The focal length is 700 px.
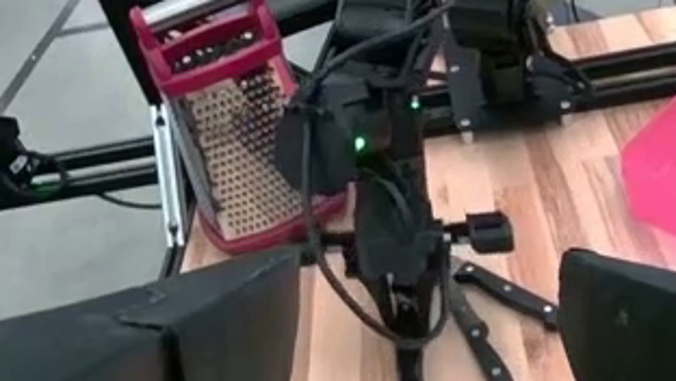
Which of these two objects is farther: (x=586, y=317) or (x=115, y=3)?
(x=115, y=3)

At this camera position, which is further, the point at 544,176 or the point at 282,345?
the point at 544,176

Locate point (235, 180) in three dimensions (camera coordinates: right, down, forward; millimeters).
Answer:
(-99, -10, 683)

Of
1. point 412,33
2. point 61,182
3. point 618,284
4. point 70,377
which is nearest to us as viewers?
point 70,377

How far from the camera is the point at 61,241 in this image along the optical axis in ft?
7.19

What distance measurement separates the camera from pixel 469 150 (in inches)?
29.99

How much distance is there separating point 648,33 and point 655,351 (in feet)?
2.83

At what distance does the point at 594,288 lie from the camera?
0.09 metres

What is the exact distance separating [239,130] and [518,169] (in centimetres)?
28.8

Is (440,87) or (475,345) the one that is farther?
(440,87)

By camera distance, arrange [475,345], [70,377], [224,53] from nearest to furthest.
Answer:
[70,377], [475,345], [224,53]

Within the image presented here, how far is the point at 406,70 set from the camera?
1.635 ft

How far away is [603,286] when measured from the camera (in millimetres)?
90

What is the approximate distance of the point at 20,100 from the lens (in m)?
2.99

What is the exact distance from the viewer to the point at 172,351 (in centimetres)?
6.2

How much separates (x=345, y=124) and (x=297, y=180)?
0.06m

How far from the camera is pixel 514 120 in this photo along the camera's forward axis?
29.82 inches

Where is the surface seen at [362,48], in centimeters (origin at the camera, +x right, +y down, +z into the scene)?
(1.8, -10.3, 50.3)

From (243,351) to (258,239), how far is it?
2.063 feet

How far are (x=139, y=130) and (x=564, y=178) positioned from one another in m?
2.11

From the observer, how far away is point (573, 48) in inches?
33.58

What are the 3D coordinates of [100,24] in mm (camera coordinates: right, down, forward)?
(-1140, -801, 3375)

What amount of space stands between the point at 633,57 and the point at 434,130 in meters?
0.25
